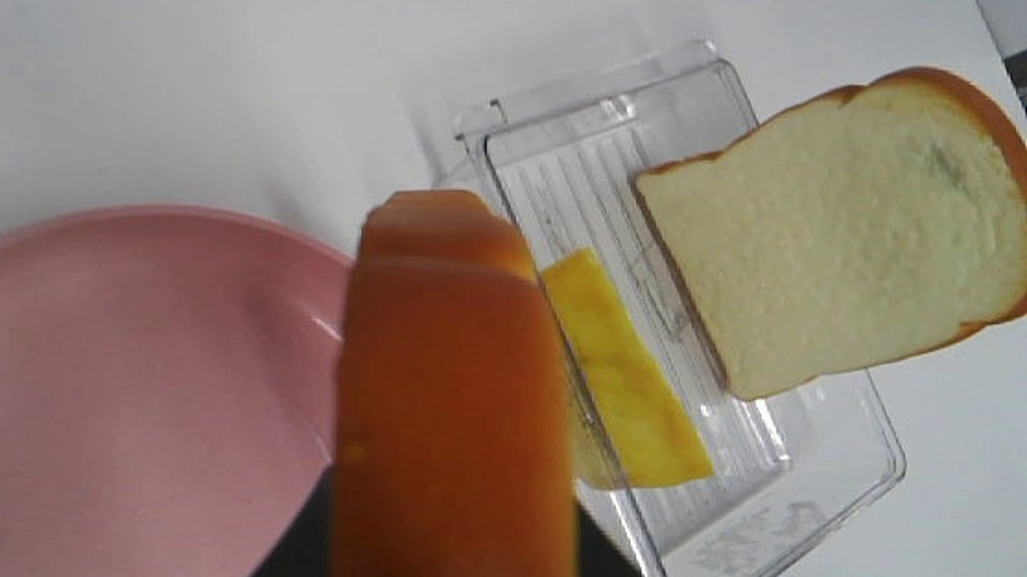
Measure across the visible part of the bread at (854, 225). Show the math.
Physical size ≈ 9.9 cm
Endpoints: (803, 103), (908, 355)
Size in the image = √((908 − 803)² + (355 − 103)²) = 273 px
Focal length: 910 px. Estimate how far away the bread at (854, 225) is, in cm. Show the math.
Depth = focal length × physical size ÷ size in the image = 910 × 9.9 ÷ 273 = 33.0 cm
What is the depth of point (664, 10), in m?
0.43
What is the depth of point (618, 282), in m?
0.38
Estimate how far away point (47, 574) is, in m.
0.26
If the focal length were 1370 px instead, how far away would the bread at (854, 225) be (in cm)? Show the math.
Depth = focal length × physical size ÷ size in the image = 1370 × 9.9 ÷ 273 = 49.7 cm
